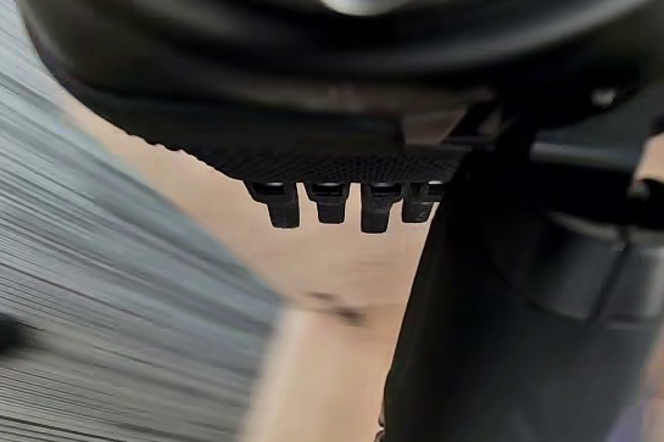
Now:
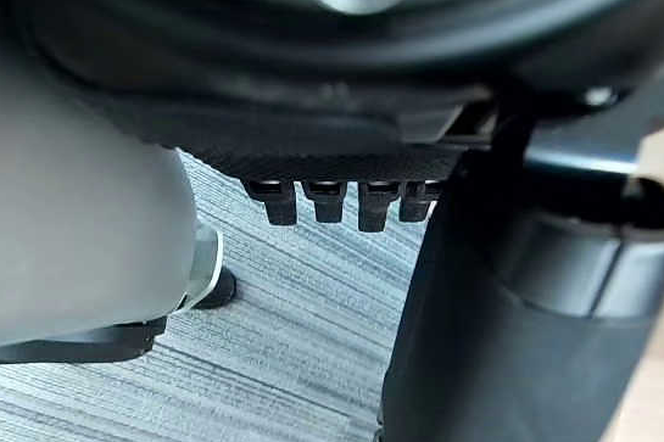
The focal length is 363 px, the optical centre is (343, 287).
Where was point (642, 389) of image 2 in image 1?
hidden
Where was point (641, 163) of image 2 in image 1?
[330, 249]
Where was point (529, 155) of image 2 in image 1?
moved
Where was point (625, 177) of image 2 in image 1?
on the gripper
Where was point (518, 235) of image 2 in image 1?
on the gripper
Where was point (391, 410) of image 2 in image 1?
on the gripper
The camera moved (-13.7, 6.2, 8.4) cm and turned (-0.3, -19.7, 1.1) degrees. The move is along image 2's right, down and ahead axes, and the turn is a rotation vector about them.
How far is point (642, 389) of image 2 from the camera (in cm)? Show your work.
Same point in image 1: hidden, so can't triangulate
Estimated depth ≈ 64.0 cm
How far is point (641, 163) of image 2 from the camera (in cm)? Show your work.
Same point in image 1: (330, 249)
Lens distortion: small
Without the rotation = (330, 249) rotated by (0.3, 19.7, -1.1) degrees = (458, 244)
Parallax in x = 458 − 641 = -183 px
Pixels from centre = 458 − 343 = 115 px
Depth = (focal length × move right − pixels from centre × move ahead) ÷ parallax = (363 × (-13.7) − 115 × 8.4) ÷ (-183) = (-4973.1 − 966) ÷ (-183) = -5939.1 ÷ (-183) = 32.5 cm
